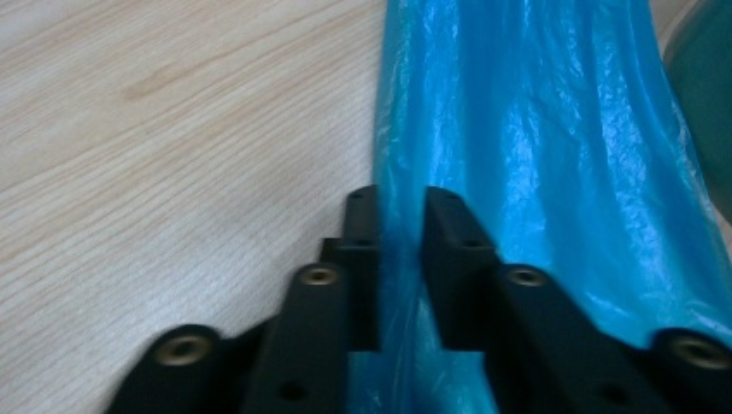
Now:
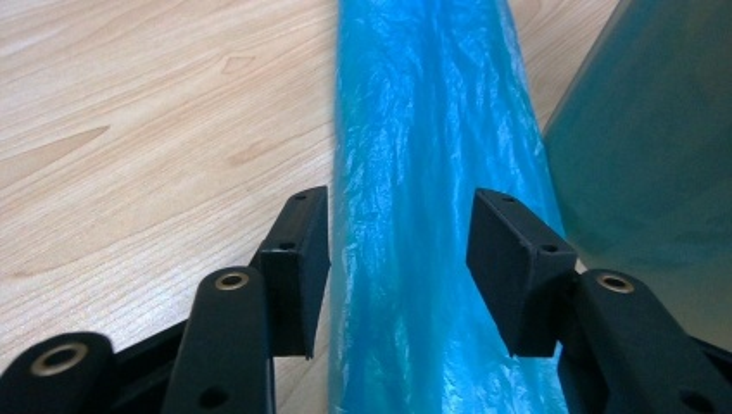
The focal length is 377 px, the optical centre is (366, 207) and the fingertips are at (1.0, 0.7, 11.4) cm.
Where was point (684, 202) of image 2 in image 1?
out of view
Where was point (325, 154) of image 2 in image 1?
[259, 78]
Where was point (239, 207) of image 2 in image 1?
[133, 157]
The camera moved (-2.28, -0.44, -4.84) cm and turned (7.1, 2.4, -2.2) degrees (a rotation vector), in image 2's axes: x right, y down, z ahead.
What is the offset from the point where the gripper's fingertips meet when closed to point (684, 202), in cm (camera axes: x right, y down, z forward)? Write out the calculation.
In image 1: out of view, so can't triangulate
Depth by eye ≈ 12.4 cm
Right of the camera = (x - centre x) · depth / focal length = (684 - 366) · 12.4 / 377 = 10.5 cm
Down from the camera = (y - centre y) · depth / focal length = (202 - 207) · 12.4 / 377 = -0.2 cm
From the fingertips = (right, down, depth) - fingertips = (10.5, -0.2, 12.4) - (1.0, 0.7, 11.4) = (9.5, -0.9, 1.0) cm
Between the fingers? no
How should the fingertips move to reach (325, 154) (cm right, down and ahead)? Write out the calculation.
In image 1: (259, 78)
Lens distortion: small
With the camera's turn undone = (259, 78) rotated by (-7.1, -2.4, 2.2) degrees = (250, 123)
Parallax in x = 250 - 325 = -75 px
Pixels from centre = 250 - 366 = -116 px
Depth = (focal length · move right - pixels from centre · move ahead) / parallax = (377 · (-2.28) - (-116) · (-4.84)) / (-75) = (-859.56 - 561.44) / (-75) = -1421 / (-75) = 18.9 cm
Right of the camera = (x - centre x) · depth / focal length = (325 - 366) · 18.9 / 377 = -2.1 cm
Down from the camera = (y - centre y) · depth / focal length = (154 - 207) · 18.9 / 377 = -2.7 cm
From the fingertips = (right, down, depth) - fingertips = (-2.1, -2.7, 18.9) - (1.0, 0.7, 11.4) = (-3.1, -3.4, 7.5) cm
Between the fingers? no
